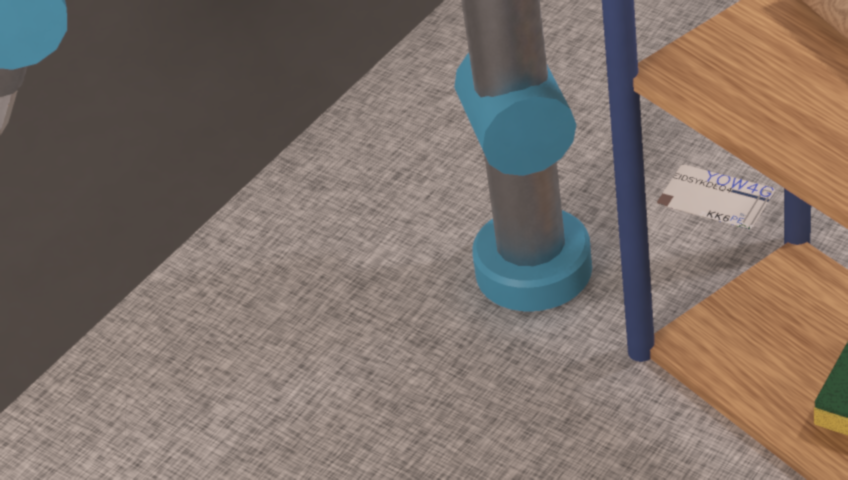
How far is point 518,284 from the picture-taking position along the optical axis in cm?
150.7

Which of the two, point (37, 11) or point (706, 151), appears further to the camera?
point (706, 151)

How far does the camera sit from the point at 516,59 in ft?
4.513

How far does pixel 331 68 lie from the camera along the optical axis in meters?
2.839

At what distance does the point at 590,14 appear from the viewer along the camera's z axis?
1.806m

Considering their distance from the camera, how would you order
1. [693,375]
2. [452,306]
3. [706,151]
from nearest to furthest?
[693,375], [452,306], [706,151]

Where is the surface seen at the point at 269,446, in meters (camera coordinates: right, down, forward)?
(-0.119, 0.159, 1.459)

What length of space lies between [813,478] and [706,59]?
0.315m

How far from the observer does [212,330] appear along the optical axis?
1.559 metres

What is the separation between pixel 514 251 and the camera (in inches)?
59.44

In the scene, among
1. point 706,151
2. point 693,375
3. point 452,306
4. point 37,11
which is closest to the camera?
point 37,11

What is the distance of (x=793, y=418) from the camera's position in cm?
140.1

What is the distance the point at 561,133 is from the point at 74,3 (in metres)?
1.786

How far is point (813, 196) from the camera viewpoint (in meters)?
1.183

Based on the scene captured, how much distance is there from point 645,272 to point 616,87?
179 millimetres

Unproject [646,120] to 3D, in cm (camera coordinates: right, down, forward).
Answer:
(19.7, -10.6, 168.3)

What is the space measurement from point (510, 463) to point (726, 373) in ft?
0.588

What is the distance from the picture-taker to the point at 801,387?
4.665 feet

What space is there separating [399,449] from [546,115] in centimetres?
27.6

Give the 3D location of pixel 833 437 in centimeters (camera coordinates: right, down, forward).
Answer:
(29.8, 14.4, 138.3)

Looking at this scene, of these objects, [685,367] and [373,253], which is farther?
[373,253]

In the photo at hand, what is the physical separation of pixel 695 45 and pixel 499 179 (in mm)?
221

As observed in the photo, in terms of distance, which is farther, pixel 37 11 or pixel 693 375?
pixel 693 375
